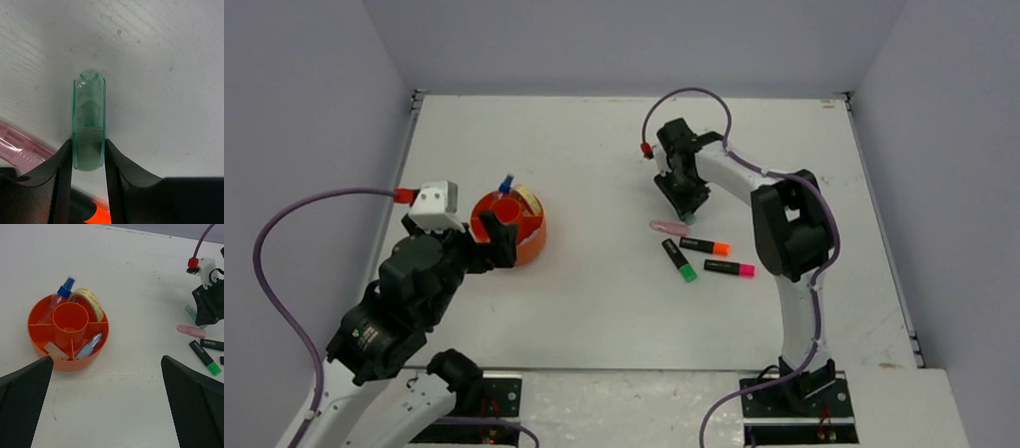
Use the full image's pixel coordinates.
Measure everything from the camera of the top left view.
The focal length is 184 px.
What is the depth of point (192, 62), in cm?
12.0
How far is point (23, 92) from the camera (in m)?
0.122
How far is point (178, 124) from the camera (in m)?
0.150
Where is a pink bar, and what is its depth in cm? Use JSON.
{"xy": [7, 140], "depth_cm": 13.2}
